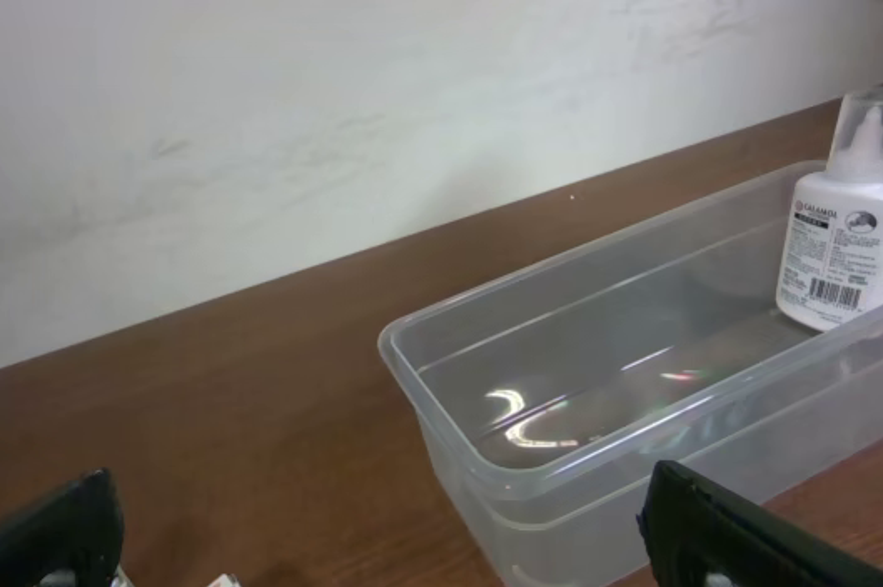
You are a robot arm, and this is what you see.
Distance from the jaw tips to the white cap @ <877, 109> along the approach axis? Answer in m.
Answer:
It's 0.24 meters.
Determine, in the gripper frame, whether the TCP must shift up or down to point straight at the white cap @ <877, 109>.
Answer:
Move up.
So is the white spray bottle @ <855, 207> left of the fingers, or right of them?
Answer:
Right for the white spray bottle @ <855, 207>.
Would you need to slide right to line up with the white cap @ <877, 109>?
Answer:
Yes.
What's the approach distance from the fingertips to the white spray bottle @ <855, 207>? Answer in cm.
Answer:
Estimated 23 centimeters.
